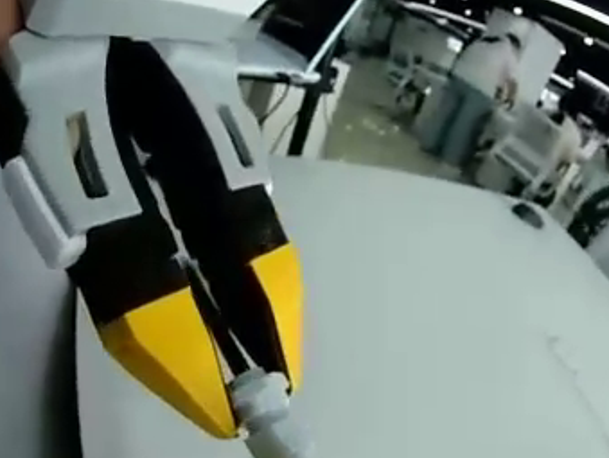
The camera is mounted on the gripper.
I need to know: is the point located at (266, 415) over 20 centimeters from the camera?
no

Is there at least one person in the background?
Yes, there is.

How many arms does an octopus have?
Eight arms

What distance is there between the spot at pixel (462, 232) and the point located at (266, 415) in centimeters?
About 61.9 centimeters.

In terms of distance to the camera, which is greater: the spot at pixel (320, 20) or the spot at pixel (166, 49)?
I think the spot at pixel (320, 20).

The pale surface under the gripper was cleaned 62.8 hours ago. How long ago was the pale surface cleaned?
The pale surface was cleaned 62.8 hours ago.

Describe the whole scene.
A gripper with grey, black and yellow jaws holds a small pale grey object over a smooth, light-coloured surface. Behind it is a dim, blurry room with a person standing near some pale equipment and lights overhead.

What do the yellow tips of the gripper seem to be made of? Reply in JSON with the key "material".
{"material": "plastic"}

